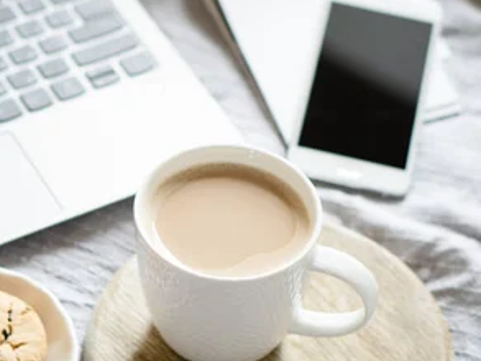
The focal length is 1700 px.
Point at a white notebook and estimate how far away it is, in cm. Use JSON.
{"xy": [294, 2], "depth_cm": 106.6}
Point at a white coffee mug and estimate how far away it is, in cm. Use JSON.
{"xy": [248, 297], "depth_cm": 82.4}
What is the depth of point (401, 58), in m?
1.012
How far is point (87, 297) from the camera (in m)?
0.938
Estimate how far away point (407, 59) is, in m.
1.012
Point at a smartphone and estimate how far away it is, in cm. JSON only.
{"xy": [366, 92], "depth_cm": 99.9}
